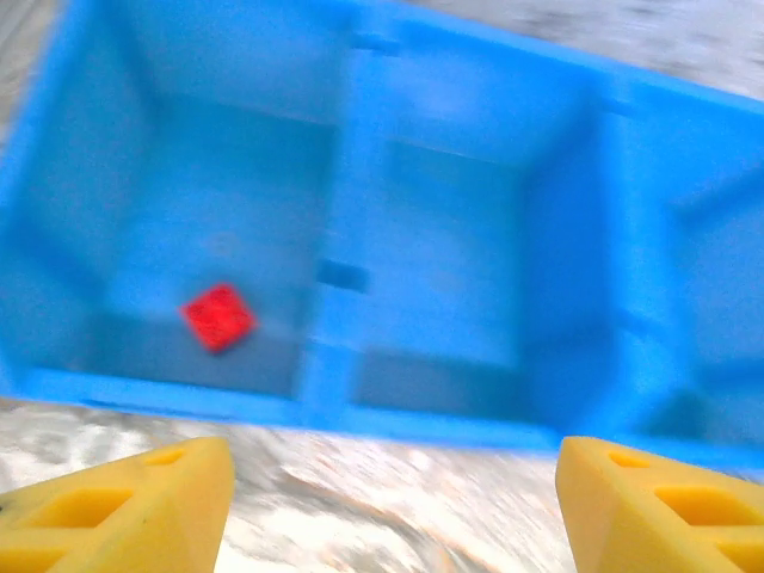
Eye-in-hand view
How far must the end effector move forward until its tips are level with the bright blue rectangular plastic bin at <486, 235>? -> It's 0.276 m.
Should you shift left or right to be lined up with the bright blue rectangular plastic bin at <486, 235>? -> It's right for the bright blue rectangular plastic bin at <486, 235>.
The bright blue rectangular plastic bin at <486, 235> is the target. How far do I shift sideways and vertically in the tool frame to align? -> The in-plane displacement from the gripper axis to the bright blue rectangular plastic bin at <486, 235> amounts to 0.072 m right and 0.048 m down.
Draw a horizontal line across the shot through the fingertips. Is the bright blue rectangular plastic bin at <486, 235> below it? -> No.
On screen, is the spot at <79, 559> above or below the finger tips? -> In the picture, the spot at <79, 559> is below the finger tips.
